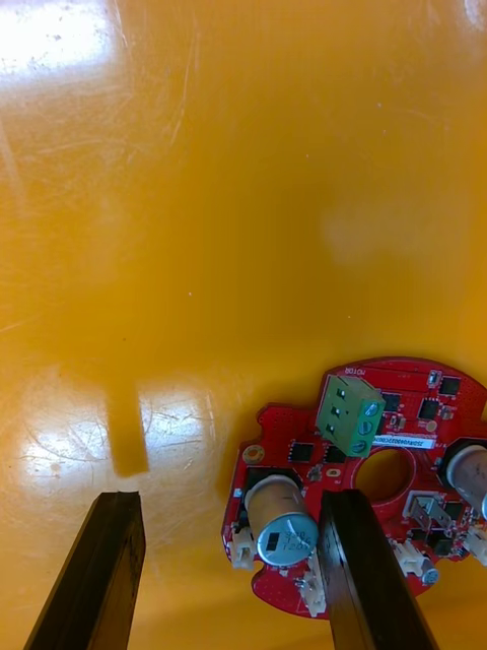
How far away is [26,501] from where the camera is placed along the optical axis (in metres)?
0.111

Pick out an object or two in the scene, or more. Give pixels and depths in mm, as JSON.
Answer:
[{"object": "round red circuit board", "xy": [355, 477], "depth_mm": 119}]

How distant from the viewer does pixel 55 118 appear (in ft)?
0.251

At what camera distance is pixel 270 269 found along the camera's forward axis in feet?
0.314

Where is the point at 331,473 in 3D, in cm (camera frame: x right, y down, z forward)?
(2.8, 4.6, 11.5)

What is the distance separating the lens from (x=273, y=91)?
81mm

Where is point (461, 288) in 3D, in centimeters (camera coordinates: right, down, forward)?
(6.2, -0.7, 10.7)

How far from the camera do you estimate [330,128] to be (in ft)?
0.281

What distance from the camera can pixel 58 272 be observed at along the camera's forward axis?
0.088m

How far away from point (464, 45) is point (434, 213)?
0.035m

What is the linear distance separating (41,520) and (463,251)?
13.9 cm

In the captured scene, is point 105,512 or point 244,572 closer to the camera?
point 105,512

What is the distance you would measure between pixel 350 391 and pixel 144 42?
88 mm

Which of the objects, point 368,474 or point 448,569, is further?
point 448,569

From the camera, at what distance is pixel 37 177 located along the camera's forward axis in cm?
8.0

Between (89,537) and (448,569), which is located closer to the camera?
(89,537)

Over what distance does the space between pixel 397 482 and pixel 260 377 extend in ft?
0.201

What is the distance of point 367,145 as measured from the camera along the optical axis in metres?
0.088
